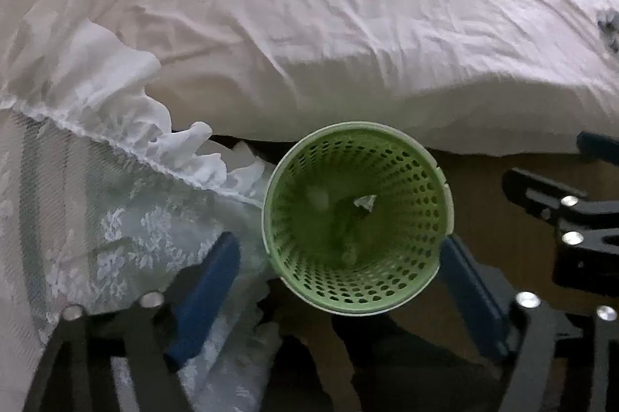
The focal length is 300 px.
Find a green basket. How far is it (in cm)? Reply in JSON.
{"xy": [359, 214], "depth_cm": 64.1}
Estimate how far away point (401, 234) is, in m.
0.551
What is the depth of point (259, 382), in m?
0.483
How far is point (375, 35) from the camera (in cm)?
47.1
